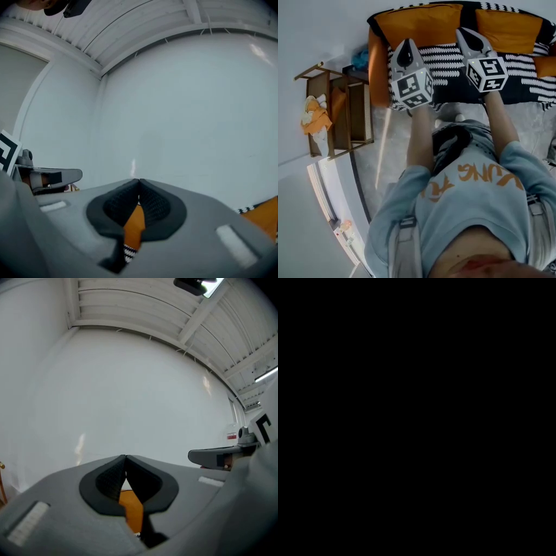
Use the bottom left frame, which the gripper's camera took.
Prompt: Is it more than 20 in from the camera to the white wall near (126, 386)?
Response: Yes

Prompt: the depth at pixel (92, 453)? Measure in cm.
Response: 54.5 cm

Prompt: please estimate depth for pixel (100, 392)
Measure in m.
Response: 0.680 m

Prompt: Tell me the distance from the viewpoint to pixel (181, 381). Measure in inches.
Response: 43.8 in

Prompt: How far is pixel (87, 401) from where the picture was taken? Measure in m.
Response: 0.621 m

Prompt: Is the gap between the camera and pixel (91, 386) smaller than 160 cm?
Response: Yes

